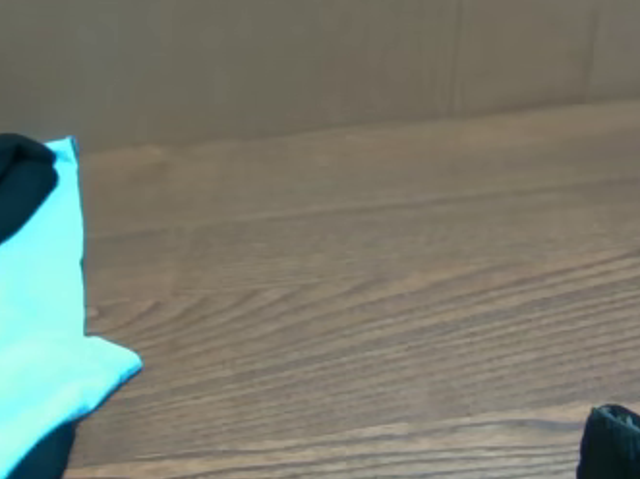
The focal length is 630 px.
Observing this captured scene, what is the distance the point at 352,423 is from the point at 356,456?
0.019m

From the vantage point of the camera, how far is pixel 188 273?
0.426 m

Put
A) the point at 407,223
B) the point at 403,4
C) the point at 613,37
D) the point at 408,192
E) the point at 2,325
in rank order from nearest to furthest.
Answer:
the point at 2,325
the point at 407,223
the point at 408,192
the point at 403,4
the point at 613,37

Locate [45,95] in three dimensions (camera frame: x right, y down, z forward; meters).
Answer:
(-0.255, -0.134, 0.563)

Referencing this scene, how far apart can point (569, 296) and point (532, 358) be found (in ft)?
0.209

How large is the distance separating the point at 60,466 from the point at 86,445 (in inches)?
0.66

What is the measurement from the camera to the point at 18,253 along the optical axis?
43.8 centimetres

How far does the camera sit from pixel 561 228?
45.9 cm

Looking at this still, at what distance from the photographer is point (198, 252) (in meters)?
0.447

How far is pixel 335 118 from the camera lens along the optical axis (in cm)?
62.4

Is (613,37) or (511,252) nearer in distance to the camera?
(511,252)

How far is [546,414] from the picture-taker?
1.040 feet

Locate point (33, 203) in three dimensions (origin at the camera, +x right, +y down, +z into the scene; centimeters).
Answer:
(-23.3, -2.9, 49.8)

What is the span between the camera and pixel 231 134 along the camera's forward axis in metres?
0.616

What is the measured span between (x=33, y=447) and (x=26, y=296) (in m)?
0.134

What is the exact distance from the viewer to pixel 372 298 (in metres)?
0.398

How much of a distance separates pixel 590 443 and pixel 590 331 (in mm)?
293

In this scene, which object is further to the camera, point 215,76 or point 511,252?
point 215,76

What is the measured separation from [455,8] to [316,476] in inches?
17.86

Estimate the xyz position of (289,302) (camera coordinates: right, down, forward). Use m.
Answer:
(-0.020, 0.039, 0.397)

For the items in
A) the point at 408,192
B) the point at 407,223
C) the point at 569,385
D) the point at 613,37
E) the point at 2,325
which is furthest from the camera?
the point at 613,37

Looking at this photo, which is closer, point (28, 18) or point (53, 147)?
point (28, 18)

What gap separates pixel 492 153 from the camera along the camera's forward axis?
0.564 m
